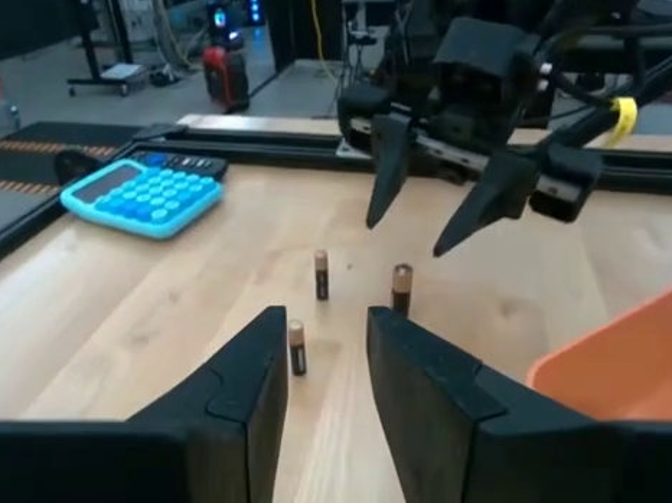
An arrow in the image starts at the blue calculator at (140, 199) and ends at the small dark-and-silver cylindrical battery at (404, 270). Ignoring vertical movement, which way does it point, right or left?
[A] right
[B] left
A

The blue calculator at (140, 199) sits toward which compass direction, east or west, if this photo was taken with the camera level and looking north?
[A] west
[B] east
A

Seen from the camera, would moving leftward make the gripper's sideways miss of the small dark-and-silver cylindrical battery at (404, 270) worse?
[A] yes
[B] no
A

